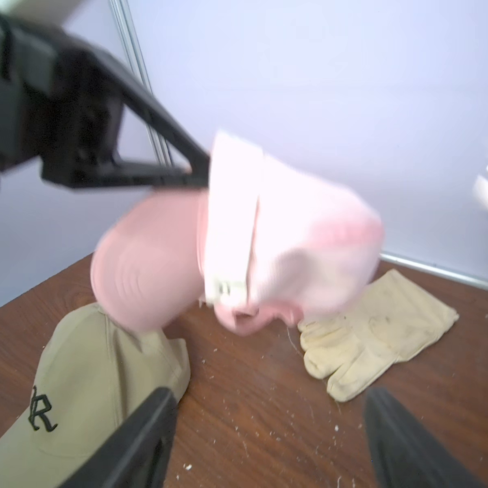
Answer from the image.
Seen through the front of a slide of this image, which side holds the cream work glove at (x=373, y=334), left or right?
Right
For the shortest reach from an image edge to the cream work glove at (x=373, y=334), should the arm enter from the right or left edge?
Right
Using a camera frame where z increases straight out from the lens, is the z value of the cream work glove at (x=373, y=334) smaller than that of the pink baseball cap at (x=275, y=237)?
No
To crop the pink baseball cap at (x=275, y=237) out of the photo while keeping the cream work glove at (x=373, y=334), which edge should you trim from: bottom or top?
Top
With y measured upward from the image's bottom edge, is the y of the pink baseball cap at (x=275, y=237) less than the y of the cream work glove at (x=373, y=334)?
No
